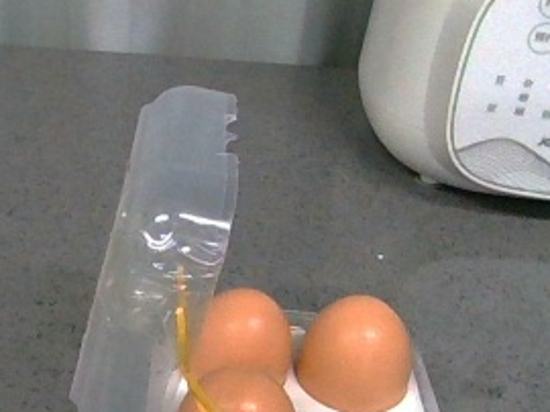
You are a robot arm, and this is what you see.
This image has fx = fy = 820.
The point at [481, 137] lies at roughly 0.50 m from the camera.
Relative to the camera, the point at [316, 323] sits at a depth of 0.32 m.
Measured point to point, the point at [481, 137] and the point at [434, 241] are 0.07 m apart.
